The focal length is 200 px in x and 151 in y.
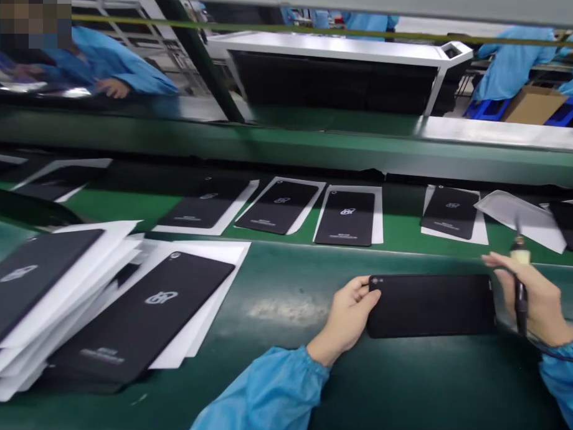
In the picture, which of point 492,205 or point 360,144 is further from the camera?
point 360,144

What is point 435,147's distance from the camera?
551 millimetres

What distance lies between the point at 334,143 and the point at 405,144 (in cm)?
25.0

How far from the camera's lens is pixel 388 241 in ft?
1.30

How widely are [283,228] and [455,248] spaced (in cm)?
39.5

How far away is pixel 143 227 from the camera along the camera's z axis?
60.6cm

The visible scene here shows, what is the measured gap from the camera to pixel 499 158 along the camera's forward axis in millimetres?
440

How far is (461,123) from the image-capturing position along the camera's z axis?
1.45 metres

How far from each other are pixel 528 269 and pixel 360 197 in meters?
0.40

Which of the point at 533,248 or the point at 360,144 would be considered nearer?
the point at 533,248

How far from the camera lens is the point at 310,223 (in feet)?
1.62

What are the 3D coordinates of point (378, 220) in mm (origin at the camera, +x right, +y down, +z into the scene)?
(212, 19, 442)

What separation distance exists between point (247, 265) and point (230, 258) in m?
0.04

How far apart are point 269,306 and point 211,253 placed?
0.18m

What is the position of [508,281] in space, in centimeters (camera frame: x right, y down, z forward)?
(29.6, 12.6, 18.4)

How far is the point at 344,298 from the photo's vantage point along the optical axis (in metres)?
0.30

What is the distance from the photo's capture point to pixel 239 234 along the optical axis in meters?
0.52

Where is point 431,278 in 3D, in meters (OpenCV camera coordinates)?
(0.236, 0.147, 0.279)

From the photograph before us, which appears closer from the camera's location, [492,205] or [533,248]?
[533,248]

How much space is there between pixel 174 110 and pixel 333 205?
119.1 centimetres

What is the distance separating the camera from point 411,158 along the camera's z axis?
0.53 metres
